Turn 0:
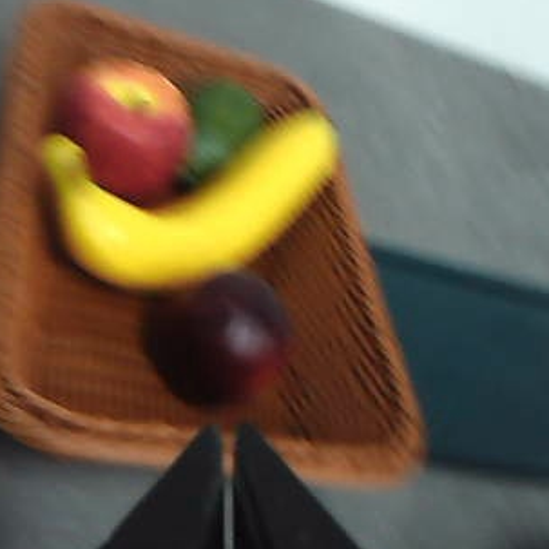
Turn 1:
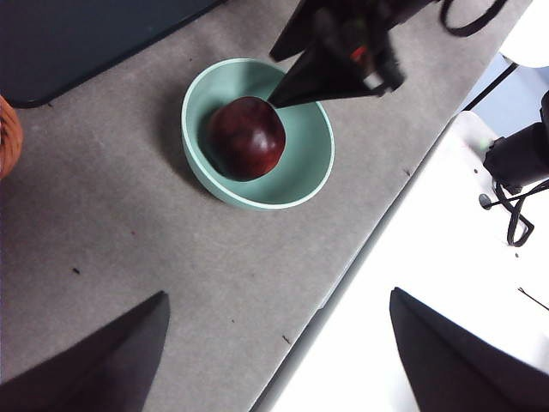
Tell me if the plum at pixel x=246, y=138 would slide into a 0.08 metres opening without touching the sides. yes
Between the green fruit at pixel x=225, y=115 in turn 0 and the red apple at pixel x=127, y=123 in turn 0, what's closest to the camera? the red apple
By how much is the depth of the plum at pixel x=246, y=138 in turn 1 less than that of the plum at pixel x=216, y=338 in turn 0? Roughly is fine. 0.07 metres
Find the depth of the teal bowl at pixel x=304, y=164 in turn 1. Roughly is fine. about 0.33 metres
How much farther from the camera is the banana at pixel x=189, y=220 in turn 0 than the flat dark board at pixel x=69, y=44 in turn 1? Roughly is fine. 0.11 metres
